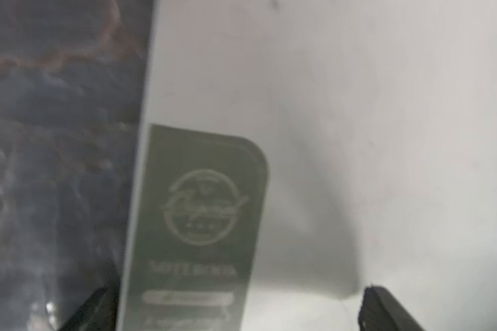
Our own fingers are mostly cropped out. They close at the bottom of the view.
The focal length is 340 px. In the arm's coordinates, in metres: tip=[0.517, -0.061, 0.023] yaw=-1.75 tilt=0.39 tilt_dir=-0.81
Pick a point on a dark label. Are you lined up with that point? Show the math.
Dark label: pixel (200, 245)
Going straight down, the gripper lands at: (227, 294)
Offset right in the picture ≈ -0.008 m
Offset up in the picture ≈ 0.016 m
Picture right, in the arm's axes = (cos(yaw), sin(yaw)) = (cos(-1.75), sin(-1.75)) = (-0.178, -0.984)
Picture up, in the arm's axes = (-sin(yaw), cos(yaw)) = (0.984, -0.178)
Move = offset right × picture right + offset up × picture up = -0.008 × (-0.178, -0.984) + 0.016 × (0.984, -0.178) = (0.017, 0.005) m
Target = tip + move = (0.517, -0.061) + (0.017, 0.005) = (0.534, -0.056) m
Length of the move = √(0.017² + 0.005²) = 0.018 m
Lined up (within 0.02 m)? 0.018 < 0.02, so yes
